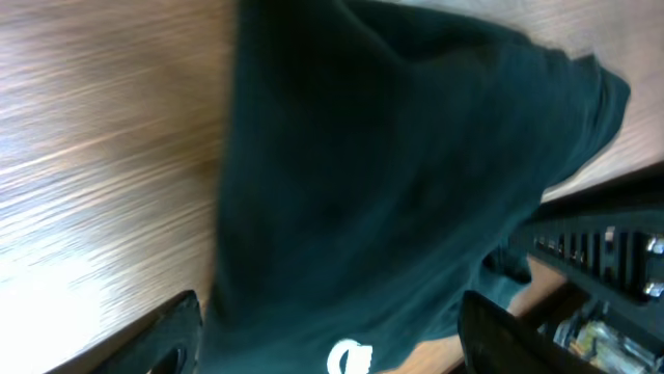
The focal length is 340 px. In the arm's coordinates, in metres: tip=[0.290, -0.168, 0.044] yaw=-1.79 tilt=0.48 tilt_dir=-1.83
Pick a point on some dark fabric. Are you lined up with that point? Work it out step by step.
Dark fabric: pixel (413, 118)
Where the gripper would land: (273, 220)
Error right in the picture ≈ 0.063 m
Error up in the picture ≈ 0.034 m
Picture right, in the arm's axes = (cos(yaw), sin(yaw)) = (cos(-1.79), sin(-1.79)) = (-0.217, -0.976)
Picture up, in the arm's axes = (-sin(yaw), cos(yaw)) = (0.976, -0.217)
Move = error right × picture right + error up × picture up = 0.063 × (-0.217, -0.976) + 0.034 × (0.976, -0.217) = (0.020, -0.069) m
New position = tip + move = (0.290, -0.168) + (0.020, -0.069) = (0.310, -0.237) m
Distance to move = √(0.020² + (-0.069)²) = 0.072 m
Lined up (within 0.02 m)? 0.072 ≥ 0.02, so no
